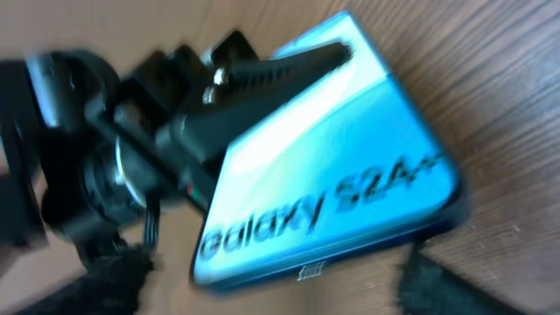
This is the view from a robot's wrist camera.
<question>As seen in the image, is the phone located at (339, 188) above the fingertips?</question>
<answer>Yes.</answer>
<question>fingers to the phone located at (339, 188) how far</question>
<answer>1.4in.</answer>
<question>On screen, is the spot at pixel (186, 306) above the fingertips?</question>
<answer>No.</answer>
